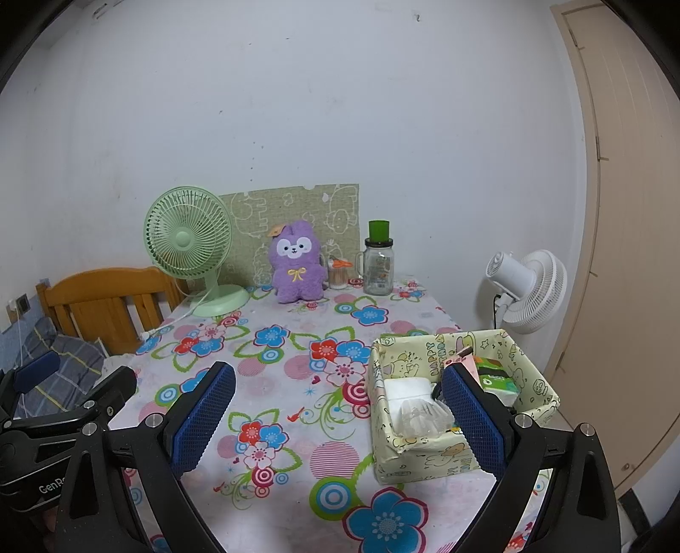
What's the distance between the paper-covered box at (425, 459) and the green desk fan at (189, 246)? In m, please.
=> Around 0.553 m
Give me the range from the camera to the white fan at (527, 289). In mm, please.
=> Around 652 mm
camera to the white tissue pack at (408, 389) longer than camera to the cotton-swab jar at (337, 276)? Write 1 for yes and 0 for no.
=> 0
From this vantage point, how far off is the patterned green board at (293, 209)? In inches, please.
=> Around 27.7 in
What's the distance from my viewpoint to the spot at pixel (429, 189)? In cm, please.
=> Around 71.2 cm
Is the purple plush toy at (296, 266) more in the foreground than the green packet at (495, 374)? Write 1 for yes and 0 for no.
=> 0
